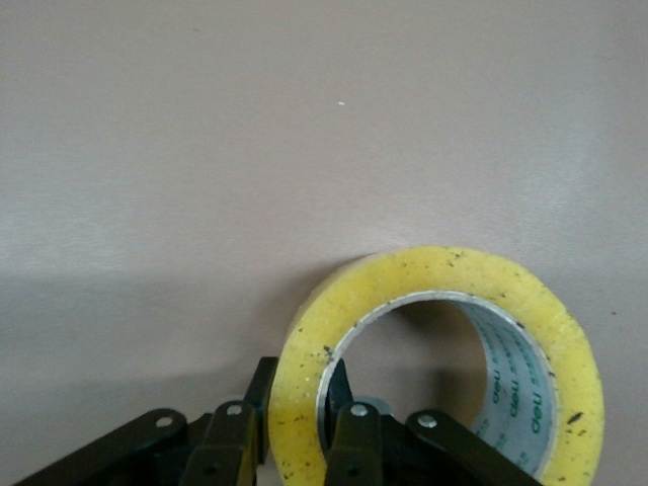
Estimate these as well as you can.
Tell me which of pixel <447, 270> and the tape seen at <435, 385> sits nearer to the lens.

Out of pixel <447, 270> and the tape seen at <435, 385>, closest to the camera is pixel <447, 270>.

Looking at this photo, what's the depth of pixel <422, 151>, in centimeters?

The camera sees pixel <422, 151> at a depth of 19.1 cm.

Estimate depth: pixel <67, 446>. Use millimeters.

From the lens, pixel <67, 446> is about 159 mm away.

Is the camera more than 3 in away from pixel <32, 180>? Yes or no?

yes

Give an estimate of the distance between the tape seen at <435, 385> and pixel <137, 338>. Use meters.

The segment joining the tape seen at <435, 385> and pixel <137, 338> has a length of 0.135 m.

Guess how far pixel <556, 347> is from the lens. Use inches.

The depth of pixel <556, 347> is 5.1 in.

